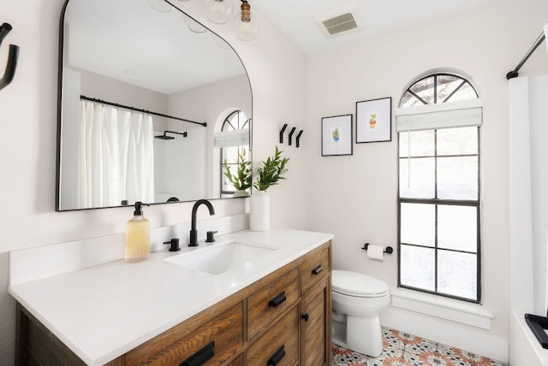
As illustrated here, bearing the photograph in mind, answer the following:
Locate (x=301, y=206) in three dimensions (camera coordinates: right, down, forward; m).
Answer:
(0.27, 0.23, 2.54)

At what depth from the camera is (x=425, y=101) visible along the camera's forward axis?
7.17ft

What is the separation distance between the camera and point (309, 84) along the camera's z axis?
2674mm

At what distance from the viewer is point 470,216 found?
202 centimetres

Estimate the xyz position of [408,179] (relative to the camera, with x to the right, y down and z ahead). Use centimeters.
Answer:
(117, -3, 224)

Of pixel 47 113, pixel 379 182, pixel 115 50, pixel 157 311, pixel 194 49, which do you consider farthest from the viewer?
pixel 379 182

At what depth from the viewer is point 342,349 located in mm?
1958

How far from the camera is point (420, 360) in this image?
5.94 feet

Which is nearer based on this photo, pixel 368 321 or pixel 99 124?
pixel 99 124

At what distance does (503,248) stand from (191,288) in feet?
7.08

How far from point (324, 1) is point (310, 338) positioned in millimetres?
2238

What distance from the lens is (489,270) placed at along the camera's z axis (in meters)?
1.89

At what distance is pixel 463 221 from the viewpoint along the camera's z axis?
2049 millimetres

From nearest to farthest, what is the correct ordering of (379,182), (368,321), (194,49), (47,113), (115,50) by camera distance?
(47,113), (115,50), (194,49), (368,321), (379,182)

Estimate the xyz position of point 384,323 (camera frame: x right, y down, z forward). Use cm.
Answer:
(95, 122, 223)

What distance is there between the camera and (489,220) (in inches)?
74.5

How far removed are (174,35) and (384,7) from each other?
1.57m

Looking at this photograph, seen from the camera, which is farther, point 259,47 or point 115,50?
point 259,47

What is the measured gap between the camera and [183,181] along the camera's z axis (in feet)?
4.60

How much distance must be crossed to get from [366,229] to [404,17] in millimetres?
1779

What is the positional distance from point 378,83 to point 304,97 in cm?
71

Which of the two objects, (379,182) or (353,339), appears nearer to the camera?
(353,339)

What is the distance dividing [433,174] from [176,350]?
223cm
